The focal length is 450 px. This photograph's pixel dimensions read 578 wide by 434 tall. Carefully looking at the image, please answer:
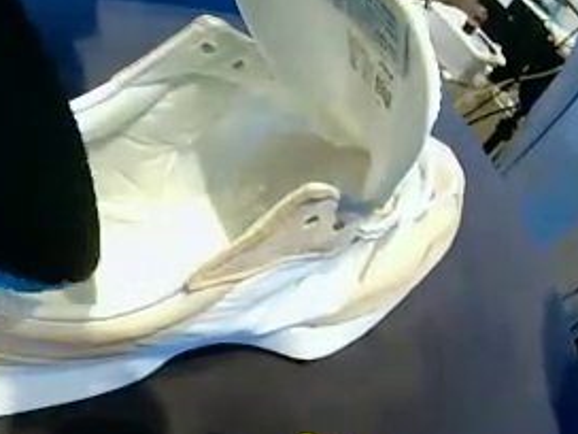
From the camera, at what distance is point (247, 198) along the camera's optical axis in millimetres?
199

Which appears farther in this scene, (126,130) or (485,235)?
(485,235)

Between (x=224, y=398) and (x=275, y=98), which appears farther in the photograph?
(x=224, y=398)

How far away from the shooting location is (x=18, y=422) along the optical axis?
149 mm

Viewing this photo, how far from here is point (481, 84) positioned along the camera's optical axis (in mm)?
2155

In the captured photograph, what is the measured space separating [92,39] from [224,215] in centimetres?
19.2

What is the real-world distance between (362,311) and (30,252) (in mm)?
170

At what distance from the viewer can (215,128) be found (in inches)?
7.08

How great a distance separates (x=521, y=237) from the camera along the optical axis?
0.357m

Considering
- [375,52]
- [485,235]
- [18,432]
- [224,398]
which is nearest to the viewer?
[375,52]

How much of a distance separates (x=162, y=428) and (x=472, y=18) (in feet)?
8.554

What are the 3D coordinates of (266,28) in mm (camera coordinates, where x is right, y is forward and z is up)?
(-4, 141, 62)

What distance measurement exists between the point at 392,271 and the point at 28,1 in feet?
1.111

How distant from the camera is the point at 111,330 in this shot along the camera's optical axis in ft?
0.374

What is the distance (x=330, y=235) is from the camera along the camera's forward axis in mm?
133

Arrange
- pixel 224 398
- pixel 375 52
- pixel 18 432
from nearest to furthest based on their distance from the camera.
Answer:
pixel 375 52, pixel 18 432, pixel 224 398

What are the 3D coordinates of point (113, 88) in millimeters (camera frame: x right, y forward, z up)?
(-59, 146, 47)

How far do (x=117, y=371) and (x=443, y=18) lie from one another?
236.0 cm

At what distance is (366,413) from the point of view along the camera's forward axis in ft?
0.715

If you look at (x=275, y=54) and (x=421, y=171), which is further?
(x=421, y=171)

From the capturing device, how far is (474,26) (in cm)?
215.5

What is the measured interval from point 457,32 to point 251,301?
7.527 ft

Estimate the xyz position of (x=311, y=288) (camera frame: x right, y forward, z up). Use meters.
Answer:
(0.009, 0.173, -0.027)
